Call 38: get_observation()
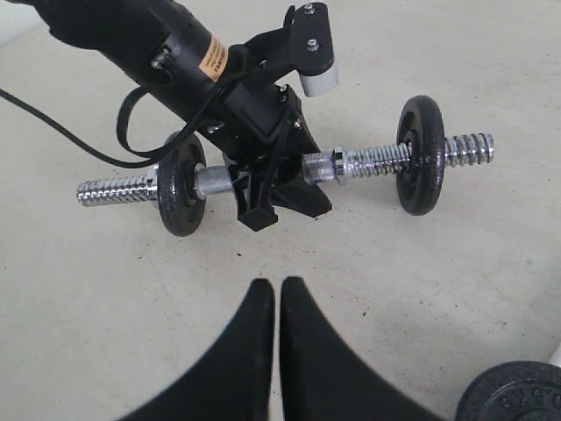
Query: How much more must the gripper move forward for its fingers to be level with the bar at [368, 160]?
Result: 200 millimeters
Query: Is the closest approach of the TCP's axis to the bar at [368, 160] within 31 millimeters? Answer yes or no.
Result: no
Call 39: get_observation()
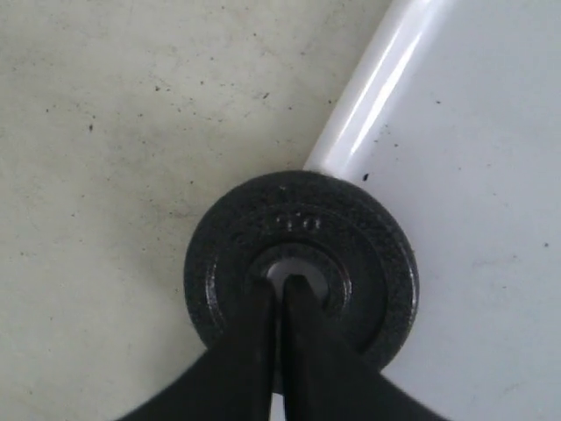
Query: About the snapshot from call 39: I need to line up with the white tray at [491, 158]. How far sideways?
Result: 81 millimeters right
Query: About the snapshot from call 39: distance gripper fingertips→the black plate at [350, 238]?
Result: 52 millimeters
